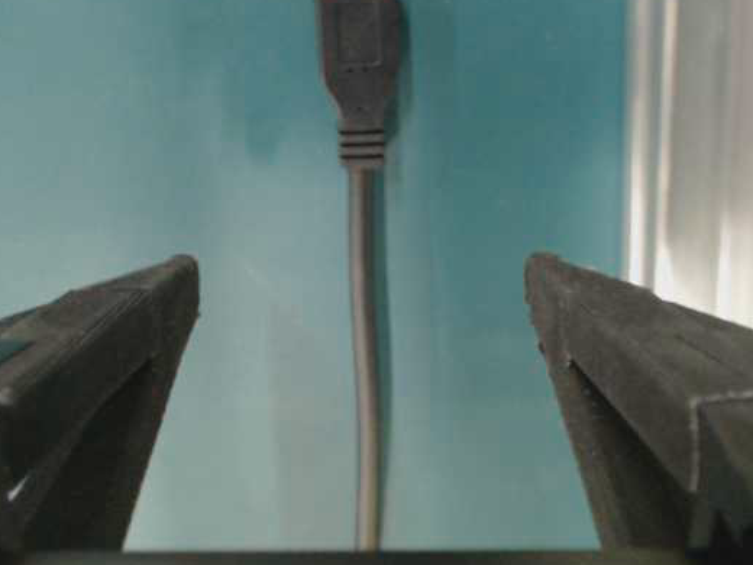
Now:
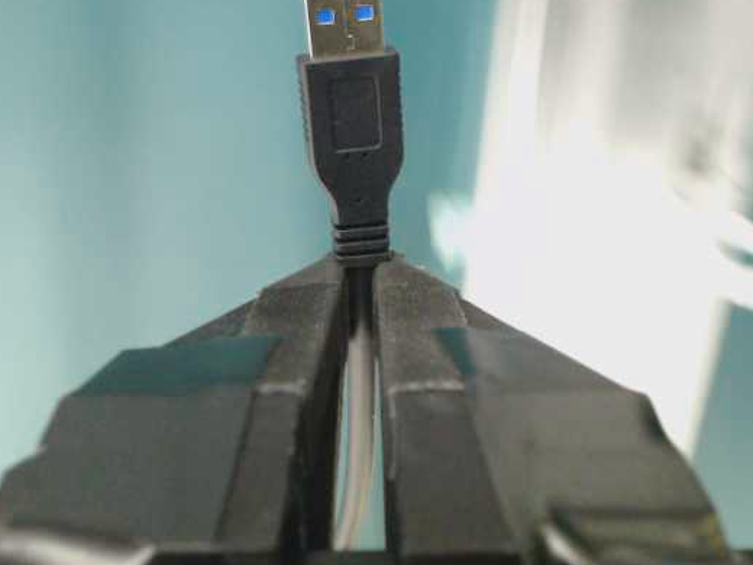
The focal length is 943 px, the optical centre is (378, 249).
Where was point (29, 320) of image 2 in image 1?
[150, 509]
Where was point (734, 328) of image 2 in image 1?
out of view
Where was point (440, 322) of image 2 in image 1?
on the gripper
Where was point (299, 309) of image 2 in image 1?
on the gripper
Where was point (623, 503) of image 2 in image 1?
out of view
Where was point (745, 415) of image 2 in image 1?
out of view
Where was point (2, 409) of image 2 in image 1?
out of view
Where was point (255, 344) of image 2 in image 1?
on the gripper
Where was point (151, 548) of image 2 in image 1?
out of view
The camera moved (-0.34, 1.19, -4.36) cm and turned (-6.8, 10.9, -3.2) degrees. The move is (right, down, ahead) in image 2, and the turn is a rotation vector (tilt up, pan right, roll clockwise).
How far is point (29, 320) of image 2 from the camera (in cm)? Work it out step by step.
Same point in image 1: (150, 509)
Lens distortion: small
Without the rotation = (150, 509) rotated by (6.8, -10.9, 3.2) degrees = (-55, 386)
Shift in x = -55 - 29 = -84 px
Pixels from centre = -55 - 378 = -433 px
Depth = (focal length × move right - pixels from centre × move ahead) / shift = (943 × (-0.34) - (-433) × (-4.36)) / (-84) = (-320.62 - 1887.88) / (-84) = -2208.5 / (-84) = 26.3 cm
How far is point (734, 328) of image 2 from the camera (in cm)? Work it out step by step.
Same point in image 1: out of view, so can't triangulate
Estimated depth ≈ 29.0 cm
